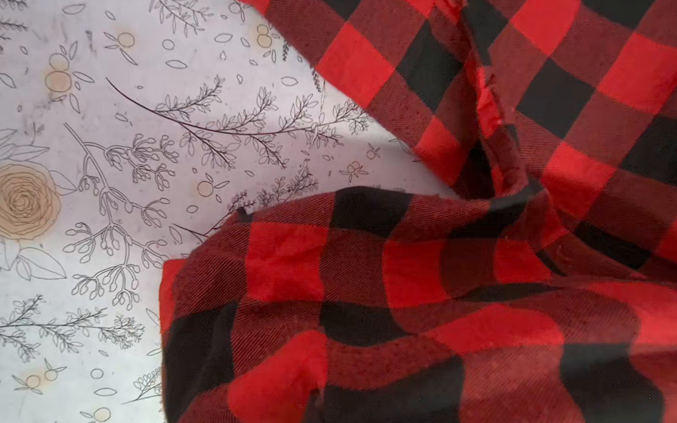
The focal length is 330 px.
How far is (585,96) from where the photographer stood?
0.23 meters

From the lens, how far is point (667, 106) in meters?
0.22

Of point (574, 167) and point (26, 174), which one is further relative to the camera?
point (574, 167)

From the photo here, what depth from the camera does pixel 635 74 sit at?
0.23 metres

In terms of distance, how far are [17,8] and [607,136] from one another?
14.09 inches

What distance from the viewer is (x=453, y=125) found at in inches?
8.30

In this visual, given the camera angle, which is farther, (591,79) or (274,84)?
(591,79)

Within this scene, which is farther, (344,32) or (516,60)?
(516,60)

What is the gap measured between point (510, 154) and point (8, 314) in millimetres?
290

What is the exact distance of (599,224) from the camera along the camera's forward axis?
0.23 metres

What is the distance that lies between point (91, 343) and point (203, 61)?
160 millimetres

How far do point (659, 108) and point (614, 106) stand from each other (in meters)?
0.03

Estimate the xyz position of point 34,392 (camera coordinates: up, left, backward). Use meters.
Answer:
(-0.091, 0.164, -0.170)

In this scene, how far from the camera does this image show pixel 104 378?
0.18m

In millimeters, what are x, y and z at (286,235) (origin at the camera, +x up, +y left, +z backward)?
(-12, 28, -175)

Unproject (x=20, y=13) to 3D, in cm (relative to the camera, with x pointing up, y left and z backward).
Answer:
(9.6, 16.4, -16.4)

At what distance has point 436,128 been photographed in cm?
20.9

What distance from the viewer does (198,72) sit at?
186mm

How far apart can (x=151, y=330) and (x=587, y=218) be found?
289mm

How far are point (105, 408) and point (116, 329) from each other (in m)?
0.04

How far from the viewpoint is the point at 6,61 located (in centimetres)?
16.4
